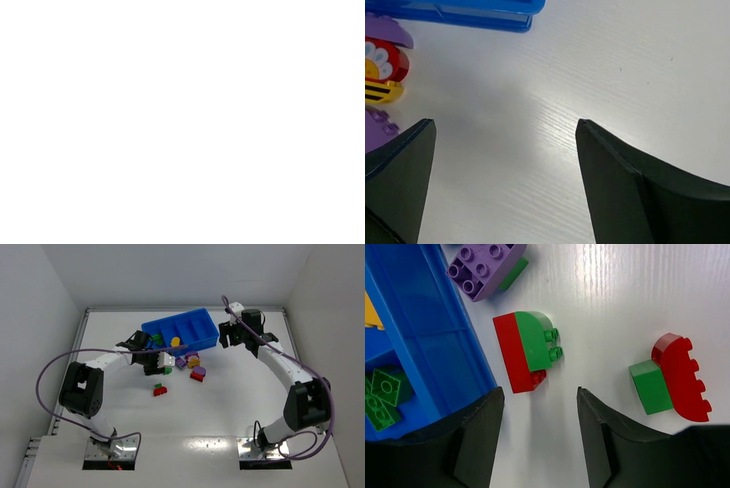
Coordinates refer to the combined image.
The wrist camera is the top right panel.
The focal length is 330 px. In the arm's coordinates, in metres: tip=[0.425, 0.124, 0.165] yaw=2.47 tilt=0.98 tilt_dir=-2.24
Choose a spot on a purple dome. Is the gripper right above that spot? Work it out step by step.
Purple dome: at (376, 31)
Where the gripper would land: (506, 123)
Error right in the picture: about -0.119 m
Error up in the picture: about 0.084 m
Picture right, in the arm's axes = (cos(yaw), sin(yaw)) = (cos(2.47), sin(2.47)) = (-0.783, 0.622)
Picture up, in the arm's axes = (-sin(yaw), cos(yaw)) = (-0.622, -0.783)
Move = error right * picture right + error up * picture up = -0.119 * (-0.783, 0.622) + 0.084 * (-0.622, -0.783) = (0.041, -0.140) m
Target = tip + move = (0.425, 0.124) + (0.041, -0.140) = (0.466, -0.016) m
Length of the move = sqrt(0.041^2 + (-0.140)^2) = 0.146 m
Lined up (within 0.02 m)? 0.146 >= 0.02, so no
